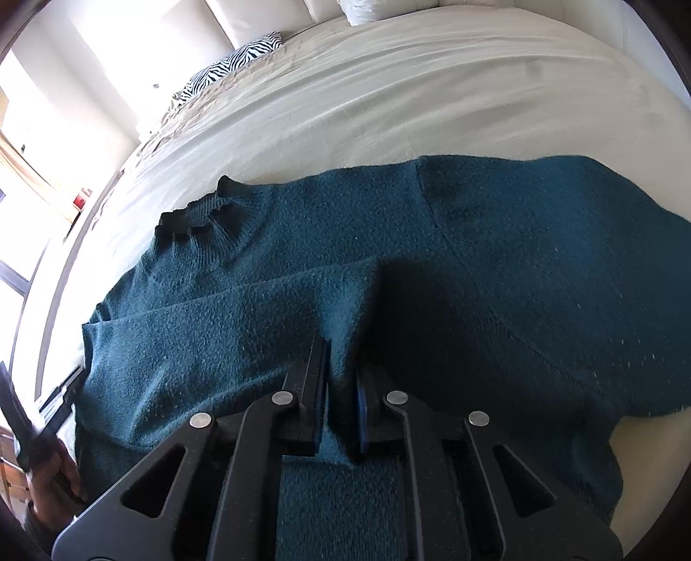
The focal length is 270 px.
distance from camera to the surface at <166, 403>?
The surface at <166, 403> sits about 17.4 cm away.
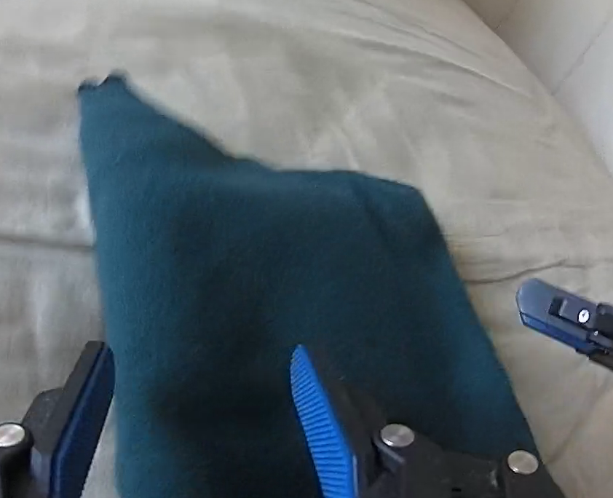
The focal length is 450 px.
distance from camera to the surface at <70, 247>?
The surface at <70, 247> sits about 20.9 cm away.
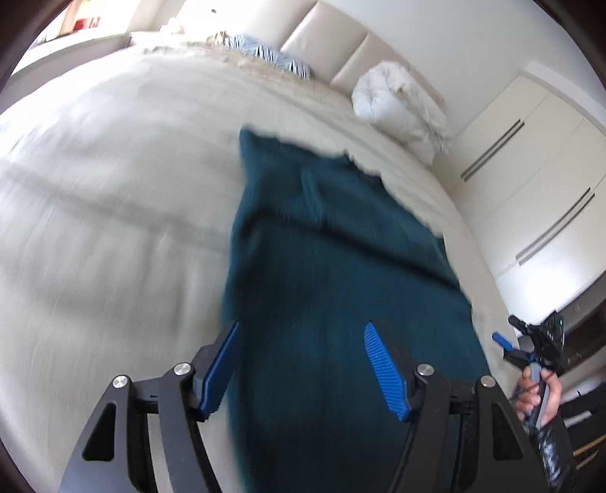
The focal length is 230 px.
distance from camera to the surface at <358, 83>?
The surface at <358, 83> sits about 141.9 cm away.
